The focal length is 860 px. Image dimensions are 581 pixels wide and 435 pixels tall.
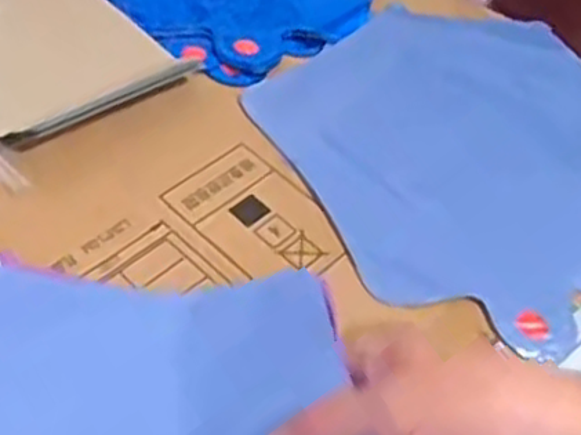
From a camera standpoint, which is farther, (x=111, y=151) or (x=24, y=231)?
(x=111, y=151)

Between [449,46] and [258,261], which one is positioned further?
[449,46]

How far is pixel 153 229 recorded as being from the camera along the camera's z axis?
0.437 meters

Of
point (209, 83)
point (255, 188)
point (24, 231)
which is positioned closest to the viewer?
point (24, 231)

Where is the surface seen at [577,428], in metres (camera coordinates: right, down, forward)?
(0.095, 0.070, 0.300)

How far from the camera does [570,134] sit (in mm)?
548

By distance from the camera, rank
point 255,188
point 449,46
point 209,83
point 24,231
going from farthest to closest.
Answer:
1. point 449,46
2. point 209,83
3. point 255,188
4. point 24,231

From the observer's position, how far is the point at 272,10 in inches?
22.49

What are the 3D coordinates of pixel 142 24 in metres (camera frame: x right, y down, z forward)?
(-0.097, -0.127, 0.551)

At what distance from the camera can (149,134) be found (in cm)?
48.2

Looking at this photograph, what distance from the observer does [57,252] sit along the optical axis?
0.418 metres

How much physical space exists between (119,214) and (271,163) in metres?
0.092

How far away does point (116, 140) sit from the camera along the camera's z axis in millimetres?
474

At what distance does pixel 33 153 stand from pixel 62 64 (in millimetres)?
74

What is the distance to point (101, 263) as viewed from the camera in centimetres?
42.0

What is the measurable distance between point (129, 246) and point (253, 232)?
6.5cm

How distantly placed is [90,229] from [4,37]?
6.14 inches

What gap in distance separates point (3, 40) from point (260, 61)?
15.8 centimetres

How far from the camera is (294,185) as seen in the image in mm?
471

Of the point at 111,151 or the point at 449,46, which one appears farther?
the point at 449,46

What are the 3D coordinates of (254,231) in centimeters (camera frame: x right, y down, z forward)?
(-1.9, 0.7, 45.0)

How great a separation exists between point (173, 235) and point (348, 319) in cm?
9.8

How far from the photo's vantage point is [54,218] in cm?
42.8
